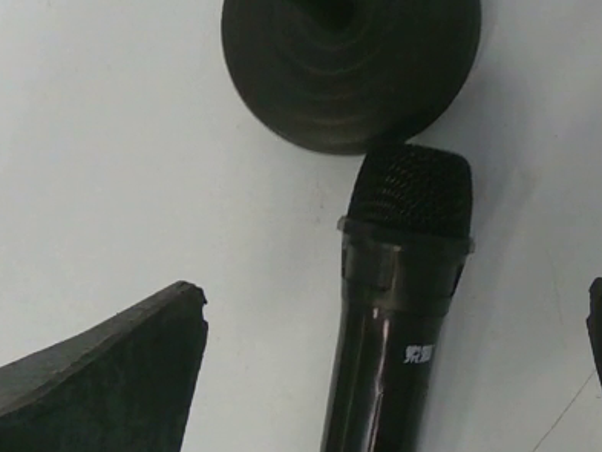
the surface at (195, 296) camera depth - 150 millimeters
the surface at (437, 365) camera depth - 260 millimeters
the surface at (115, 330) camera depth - 116 millimeters
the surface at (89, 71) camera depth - 326 millimeters
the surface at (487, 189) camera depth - 253 millimeters
